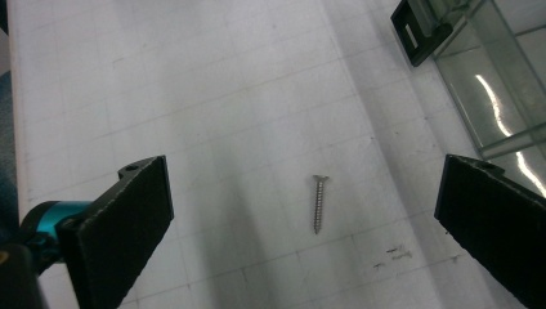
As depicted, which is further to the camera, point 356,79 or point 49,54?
point 49,54

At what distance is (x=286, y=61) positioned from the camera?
139mm

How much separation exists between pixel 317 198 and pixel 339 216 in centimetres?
1.2

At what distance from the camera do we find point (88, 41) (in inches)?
6.12

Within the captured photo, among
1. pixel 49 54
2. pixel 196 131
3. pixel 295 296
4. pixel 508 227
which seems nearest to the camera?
pixel 508 227

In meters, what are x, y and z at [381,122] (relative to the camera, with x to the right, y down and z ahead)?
(0.049, -0.014, 0.126)

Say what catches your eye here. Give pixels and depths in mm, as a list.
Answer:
- screw (317, 205): 120 mm

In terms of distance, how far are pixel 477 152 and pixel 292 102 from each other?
82 mm

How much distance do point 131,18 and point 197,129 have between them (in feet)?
0.26

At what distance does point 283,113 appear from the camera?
132mm

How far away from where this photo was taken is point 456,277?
109mm

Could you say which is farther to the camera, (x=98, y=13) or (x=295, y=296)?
(x=98, y=13)

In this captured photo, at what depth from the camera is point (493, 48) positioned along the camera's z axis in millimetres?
90

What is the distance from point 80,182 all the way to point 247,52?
10.5 centimetres

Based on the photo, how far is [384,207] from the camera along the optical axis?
118mm

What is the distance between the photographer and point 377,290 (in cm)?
11.1

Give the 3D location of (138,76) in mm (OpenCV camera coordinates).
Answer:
(-70, -41, 146)

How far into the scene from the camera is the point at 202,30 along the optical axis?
0.487 feet
